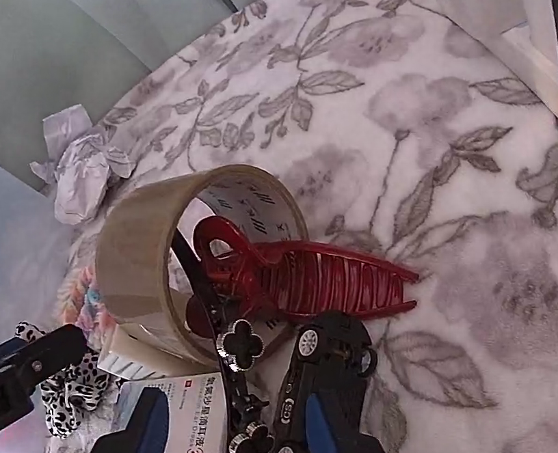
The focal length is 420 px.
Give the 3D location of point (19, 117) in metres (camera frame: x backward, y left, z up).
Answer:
(-0.413, 0.296, 0.139)

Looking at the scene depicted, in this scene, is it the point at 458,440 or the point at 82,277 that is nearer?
the point at 458,440

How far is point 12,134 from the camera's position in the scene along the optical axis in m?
0.424

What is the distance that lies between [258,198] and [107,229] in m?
0.069

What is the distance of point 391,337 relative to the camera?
0.164 meters

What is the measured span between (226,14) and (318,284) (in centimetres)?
33.2

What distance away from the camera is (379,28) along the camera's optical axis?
0.894ft

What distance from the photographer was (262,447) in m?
0.129

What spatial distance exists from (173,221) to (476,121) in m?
0.154

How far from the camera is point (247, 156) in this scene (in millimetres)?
279

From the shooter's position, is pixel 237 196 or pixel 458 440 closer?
pixel 458 440

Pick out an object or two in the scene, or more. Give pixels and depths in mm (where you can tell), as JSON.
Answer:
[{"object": "black toy car", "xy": [318, 380]}, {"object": "small medicine box", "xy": [193, 420], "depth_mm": 164}]

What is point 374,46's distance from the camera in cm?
26.5

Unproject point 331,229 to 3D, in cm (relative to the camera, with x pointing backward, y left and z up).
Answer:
(-21.0, -2.7, -0.1)

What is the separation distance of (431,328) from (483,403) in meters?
0.037

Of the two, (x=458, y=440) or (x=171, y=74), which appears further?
(x=171, y=74)

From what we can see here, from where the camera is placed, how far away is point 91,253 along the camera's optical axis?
346 mm

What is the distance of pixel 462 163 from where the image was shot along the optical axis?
18.5cm
